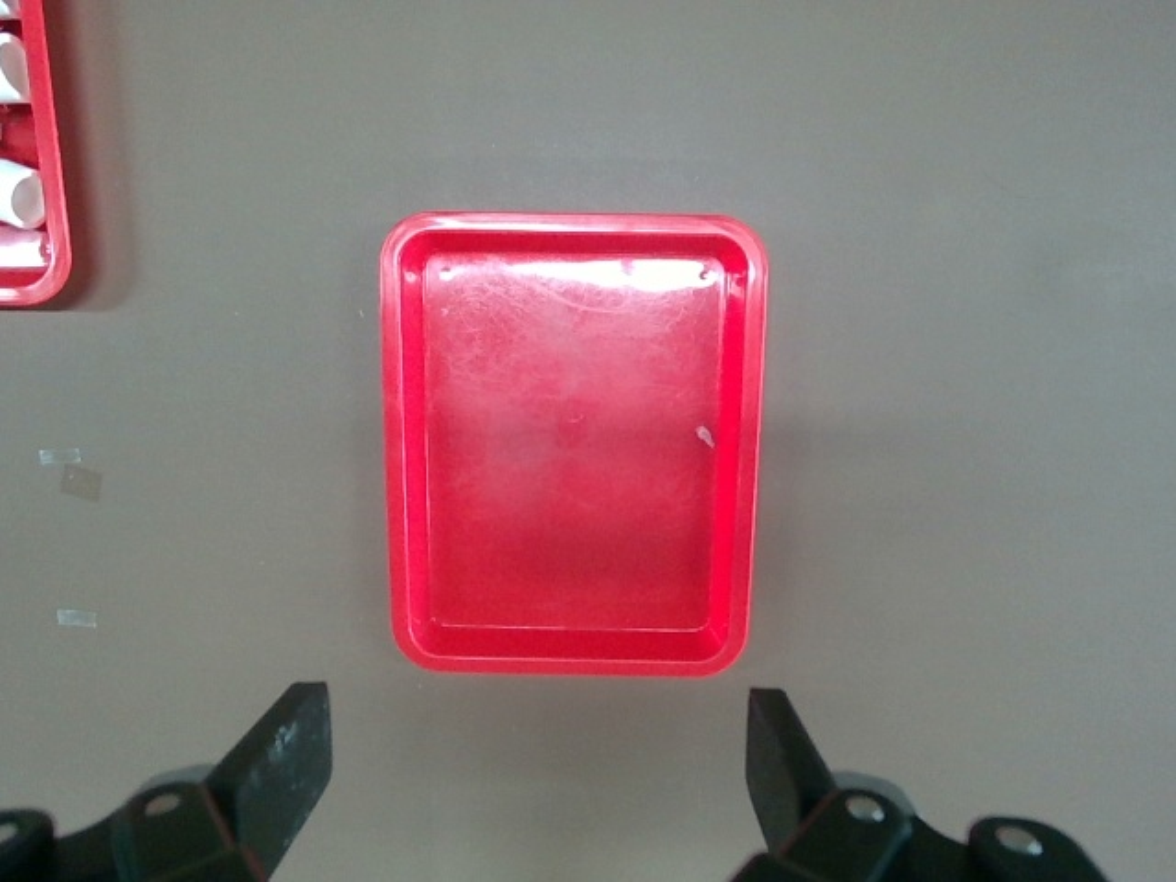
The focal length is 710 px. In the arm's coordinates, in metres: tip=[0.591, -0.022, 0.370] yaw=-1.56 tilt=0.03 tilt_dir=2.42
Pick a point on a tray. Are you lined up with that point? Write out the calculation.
Tray: at (574, 462)
Where the gripper would land: (584, 454)
Gap right in the image ≈ -0.008 m
Gap up in the image ≈ -0.006 m
Image right, in the arm's axes = (cos(yaw), sin(yaw)) = (cos(-1.56), sin(-1.56)) = (0.011, -1.000)
Image up, in the arm's axes = (-sin(yaw), cos(yaw)) = (1.000, 0.011)
Move = gap right × image right + gap up × image up = -0.008 × (0.011, -1.000) + (-0.006) × (1.000, 0.011) = (-0.006, 0.008) m
New position = tip + move = (0.591, -0.022) + (-0.006, 0.008) = (0.585, -0.014) m
Distance to move = √((-0.006)² + 0.008²) = 0.010 m
Lined up (within 0.02 m)? 0.010 < 0.02, so yes
